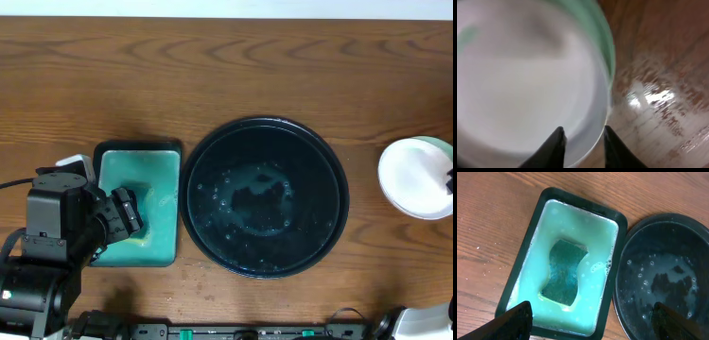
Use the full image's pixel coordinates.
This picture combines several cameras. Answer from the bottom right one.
The gripper tips — how far from the dark green sponge at pixel column 564, row 273? Tell me briefly.
Close to 22.0 cm.
